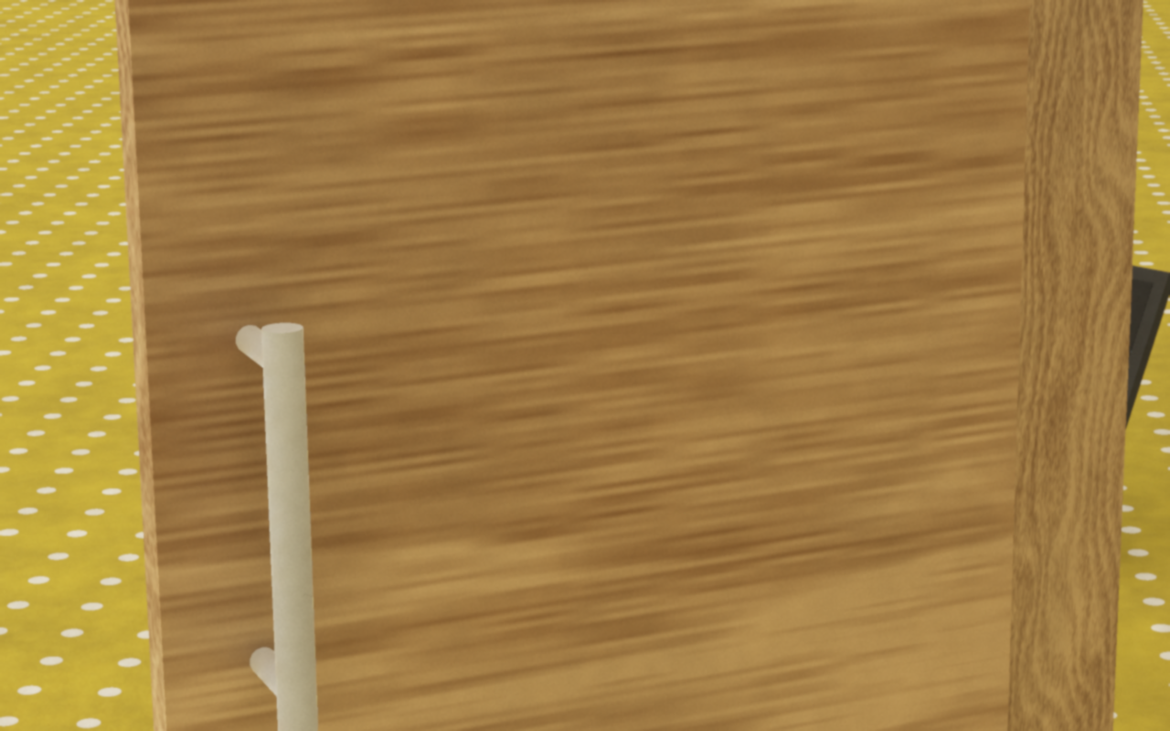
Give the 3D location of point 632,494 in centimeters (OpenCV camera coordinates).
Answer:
(1.4, 3.8, 83.1)

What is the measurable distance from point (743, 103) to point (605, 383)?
9.1 centimetres

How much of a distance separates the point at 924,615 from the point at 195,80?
0.969ft

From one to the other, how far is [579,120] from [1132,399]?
102.8 cm

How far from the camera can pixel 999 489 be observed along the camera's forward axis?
0.885m

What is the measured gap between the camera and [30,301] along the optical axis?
8.205 feet

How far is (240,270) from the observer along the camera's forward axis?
0.764m

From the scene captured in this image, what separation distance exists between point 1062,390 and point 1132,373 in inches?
32.65

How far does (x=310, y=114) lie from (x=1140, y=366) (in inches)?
42.73

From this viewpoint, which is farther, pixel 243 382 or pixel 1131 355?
pixel 1131 355

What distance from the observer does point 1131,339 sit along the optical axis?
1.767 meters

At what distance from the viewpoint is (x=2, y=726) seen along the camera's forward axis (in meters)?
1.542

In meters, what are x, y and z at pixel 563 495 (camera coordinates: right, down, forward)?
(-0.006, 0.038, 0.822)

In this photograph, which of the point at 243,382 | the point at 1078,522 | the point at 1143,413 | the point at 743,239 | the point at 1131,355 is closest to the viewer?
the point at 243,382

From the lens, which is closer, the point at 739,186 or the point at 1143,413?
the point at 739,186

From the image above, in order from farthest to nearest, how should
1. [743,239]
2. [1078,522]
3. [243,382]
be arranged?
[1078,522] → [743,239] → [243,382]

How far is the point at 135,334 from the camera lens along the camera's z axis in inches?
30.22

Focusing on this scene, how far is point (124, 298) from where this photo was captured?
8.237ft

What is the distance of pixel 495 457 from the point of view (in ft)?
2.656

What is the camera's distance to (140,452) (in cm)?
77.8

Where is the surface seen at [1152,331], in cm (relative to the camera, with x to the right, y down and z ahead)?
(35.6, -2.2, 176.1)

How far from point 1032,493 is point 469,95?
26.1 cm

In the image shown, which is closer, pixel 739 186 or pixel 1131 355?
pixel 739 186
